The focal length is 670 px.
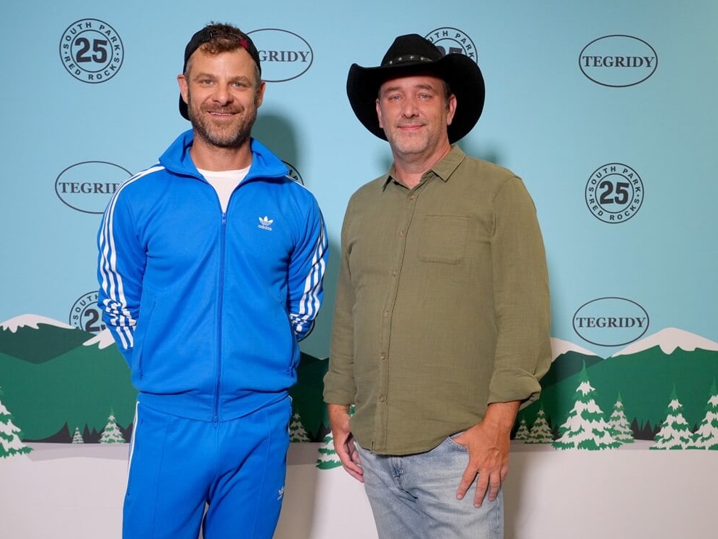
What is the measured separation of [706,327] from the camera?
2.44 metres

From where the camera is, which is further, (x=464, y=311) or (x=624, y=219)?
(x=624, y=219)

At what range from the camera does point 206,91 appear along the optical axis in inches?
65.3

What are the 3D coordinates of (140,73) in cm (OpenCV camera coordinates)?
(-75, -67, 227)

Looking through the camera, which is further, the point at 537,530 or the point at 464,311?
the point at 537,530

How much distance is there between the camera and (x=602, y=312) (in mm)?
2405

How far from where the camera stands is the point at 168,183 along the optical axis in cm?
167

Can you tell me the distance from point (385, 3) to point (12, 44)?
1.28 meters

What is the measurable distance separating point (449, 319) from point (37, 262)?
150 centimetres

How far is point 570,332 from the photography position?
7.89 ft

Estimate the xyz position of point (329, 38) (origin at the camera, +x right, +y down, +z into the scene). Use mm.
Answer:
(-103, -798, 2306)

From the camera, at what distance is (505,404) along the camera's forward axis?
1473mm

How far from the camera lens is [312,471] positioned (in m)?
2.34

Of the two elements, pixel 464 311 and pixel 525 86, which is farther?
pixel 525 86

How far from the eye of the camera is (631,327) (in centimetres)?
242

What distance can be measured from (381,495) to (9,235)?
154cm

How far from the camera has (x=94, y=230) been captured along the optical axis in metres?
2.27

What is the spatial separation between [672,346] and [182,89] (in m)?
1.89

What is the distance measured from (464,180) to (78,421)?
1.57 meters

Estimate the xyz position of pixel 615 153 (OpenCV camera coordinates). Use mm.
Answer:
(913, -412, 2396)

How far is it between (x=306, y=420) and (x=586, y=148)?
4.52ft
